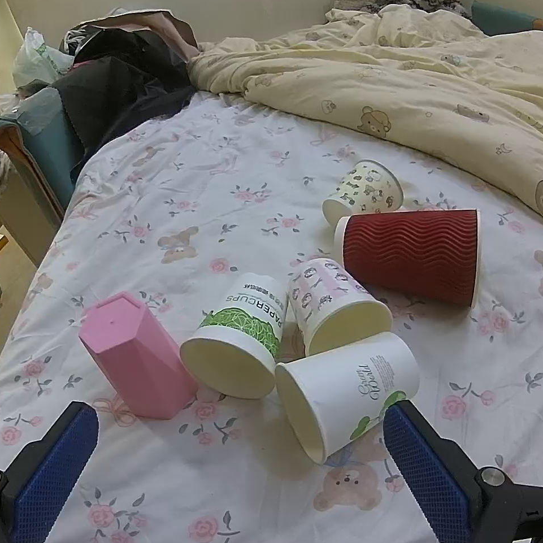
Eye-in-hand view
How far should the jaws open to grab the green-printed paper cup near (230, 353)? 6.0cm.
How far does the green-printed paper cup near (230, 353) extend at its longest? 9.6cm.
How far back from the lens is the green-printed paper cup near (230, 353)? 23.4cm.
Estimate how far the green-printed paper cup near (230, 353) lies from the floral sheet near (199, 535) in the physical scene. 13.1cm.
